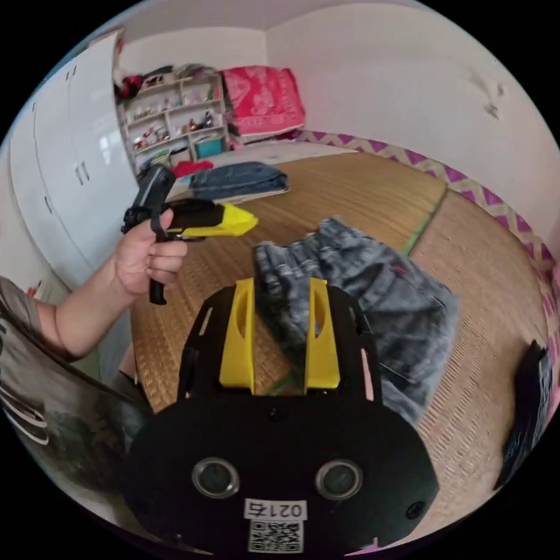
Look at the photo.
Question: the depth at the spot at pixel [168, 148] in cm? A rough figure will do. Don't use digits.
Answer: One hundred seventy-five centimetres

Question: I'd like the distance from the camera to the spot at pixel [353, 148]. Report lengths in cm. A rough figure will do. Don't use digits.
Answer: One hundred seventy-eight centimetres

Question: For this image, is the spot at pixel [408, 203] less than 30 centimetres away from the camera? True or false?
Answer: False

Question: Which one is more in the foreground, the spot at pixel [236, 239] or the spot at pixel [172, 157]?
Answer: The spot at pixel [236, 239]

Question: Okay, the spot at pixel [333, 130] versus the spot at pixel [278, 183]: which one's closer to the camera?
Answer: The spot at pixel [278, 183]

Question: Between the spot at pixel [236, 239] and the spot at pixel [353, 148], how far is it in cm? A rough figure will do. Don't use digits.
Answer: Two hundred thirty-four centimetres

